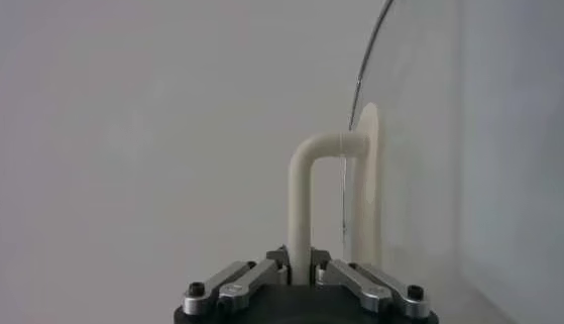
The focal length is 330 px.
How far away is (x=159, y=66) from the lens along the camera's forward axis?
0.57 meters

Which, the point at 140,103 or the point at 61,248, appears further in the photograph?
the point at 61,248

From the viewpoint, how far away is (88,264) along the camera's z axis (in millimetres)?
626

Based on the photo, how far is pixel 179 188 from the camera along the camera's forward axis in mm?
594

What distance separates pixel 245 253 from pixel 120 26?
447mm

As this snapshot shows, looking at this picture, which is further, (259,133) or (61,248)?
(61,248)

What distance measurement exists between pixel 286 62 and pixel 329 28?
8.7 cm

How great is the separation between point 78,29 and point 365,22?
0.48 meters

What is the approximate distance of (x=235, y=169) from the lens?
581 millimetres

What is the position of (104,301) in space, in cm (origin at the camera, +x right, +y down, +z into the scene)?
(-34.6, 27.1, 63.3)

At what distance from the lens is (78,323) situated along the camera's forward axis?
0.64 m

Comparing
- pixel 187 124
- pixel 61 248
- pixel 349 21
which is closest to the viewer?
pixel 349 21

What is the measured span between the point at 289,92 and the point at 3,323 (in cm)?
72.9

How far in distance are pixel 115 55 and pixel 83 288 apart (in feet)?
1.45

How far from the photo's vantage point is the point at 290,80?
55.8 centimetres

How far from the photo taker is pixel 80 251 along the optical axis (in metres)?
0.62

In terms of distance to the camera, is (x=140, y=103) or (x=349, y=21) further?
(x=140, y=103)

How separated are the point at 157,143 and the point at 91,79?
16.1 cm

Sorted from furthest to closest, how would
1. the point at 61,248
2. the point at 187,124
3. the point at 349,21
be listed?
1. the point at 61,248
2. the point at 187,124
3. the point at 349,21

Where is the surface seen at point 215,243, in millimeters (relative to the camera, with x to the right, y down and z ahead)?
(-121, 149, 601)

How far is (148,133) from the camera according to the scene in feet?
1.93

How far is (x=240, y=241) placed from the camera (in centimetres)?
59.6

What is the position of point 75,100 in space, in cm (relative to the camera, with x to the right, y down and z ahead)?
(-36.6, -10.8, 59.0)
